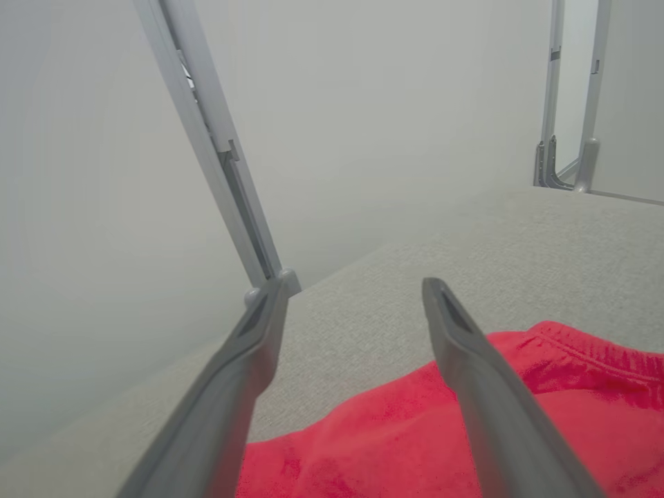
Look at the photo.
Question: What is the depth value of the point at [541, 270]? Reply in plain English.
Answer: The depth is 32.3 cm.

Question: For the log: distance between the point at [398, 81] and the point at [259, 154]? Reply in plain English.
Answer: 33.2 cm

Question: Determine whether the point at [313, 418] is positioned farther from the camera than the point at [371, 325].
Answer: no

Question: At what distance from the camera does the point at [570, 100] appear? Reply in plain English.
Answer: Approximately 100.5 cm.

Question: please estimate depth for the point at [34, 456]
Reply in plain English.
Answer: Somewhere near 27.3 cm.

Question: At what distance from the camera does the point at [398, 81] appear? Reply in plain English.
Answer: Its depth is about 69.0 cm.

